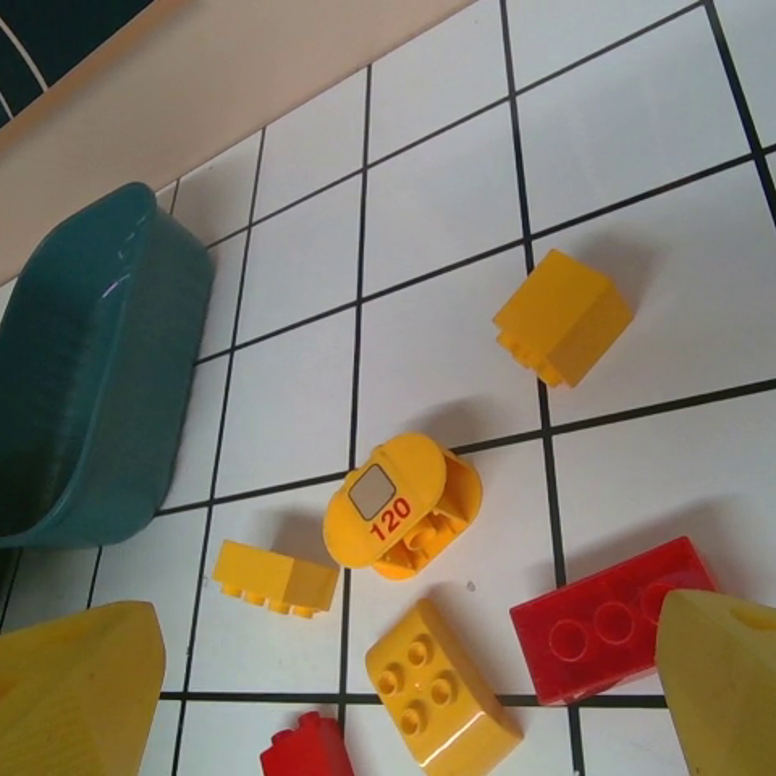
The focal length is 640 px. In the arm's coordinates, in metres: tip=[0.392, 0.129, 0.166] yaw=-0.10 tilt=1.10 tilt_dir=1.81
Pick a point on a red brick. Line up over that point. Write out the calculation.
Red brick: pixel (613, 624)
Where the gripper would land: (667, 702)
Offset right in the picture ≈ -0.006 m
Offset up in the picture ≈ 0.021 m
Picture right, in the arm's axes = (cos(yaw), sin(yaw)) = (cos(-0.10), sin(-0.10)) = (0.995, -0.100)
Picture up, in the arm's axes = (-sin(yaw), cos(yaw)) = (0.100, 0.995)
Move = offset right × picture right + offset up × picture up = -0.006 × (0.995, -0.100) + 0.021 × (0.100, 0.995) = (-0.004, 0.021) m
Goal = tip + move = (0.392, 0.129) + (-0.004, 0.021) = (0.388, 0.150) m
Length of the move = √((-0.004)² + 0.021²) = 0.021 m
Lined up before moving (within 0.02 m)? 0.021 ≥ 0.02, so no
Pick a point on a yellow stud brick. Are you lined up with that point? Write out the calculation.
Yellow stud brick: pixel (434, 686)
Where the gripper would land: (667, 702)
Offset right in the picture ≈ -0.073 m
Offset up in the picture ≈ 0.008 m
Picture right, in the arm's axes = (cos(yaw), sin(yaw)) = (cos(-0.10), sin(-0.10)) = (0.995, -0.100)
Picture up, in the arm's axes = (-sin(yaw), cos(yaw)) = (0.100, 0.995)
Move = offset right × picture right + offset up × picture up = -0.073 × (0.995, -0.100) + 0.008 × (0.100, 0.995) = (-0.072, 0.015) m
Goal = tip + move = (0.392, 0.129) + (-0.072, 0.015) = (0.320, 0.144) m
Length of the move = √((-0.072)² + 0.015²) = 0.074 m
Lined up (within 0.02 m)? 0.074 ≥ 0.02, so no
